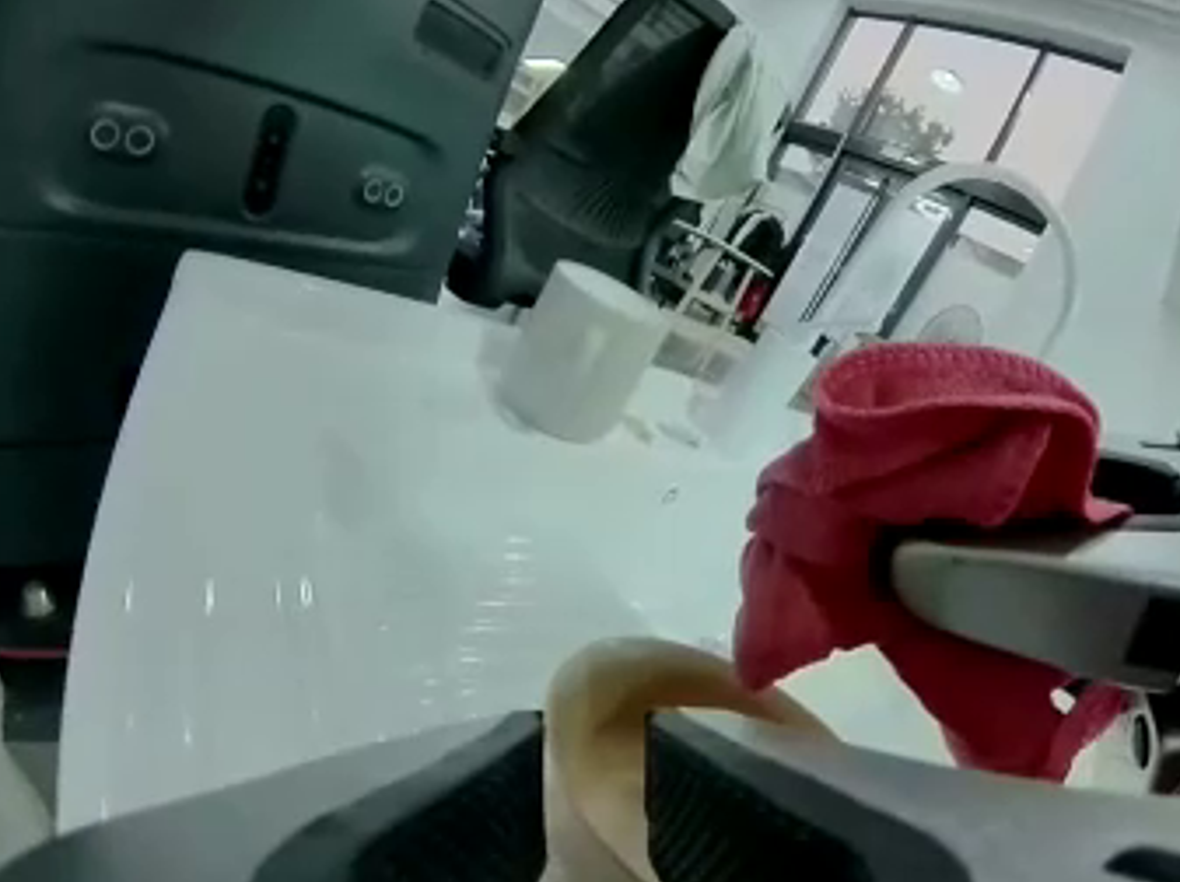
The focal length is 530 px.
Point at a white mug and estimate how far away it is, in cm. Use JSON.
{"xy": [593, 334], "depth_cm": 30.4}
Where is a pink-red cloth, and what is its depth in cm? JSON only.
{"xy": [926, 435], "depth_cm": 9.6}
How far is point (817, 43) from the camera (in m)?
4.818
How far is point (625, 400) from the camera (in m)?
0.351
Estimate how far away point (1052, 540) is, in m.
0.094
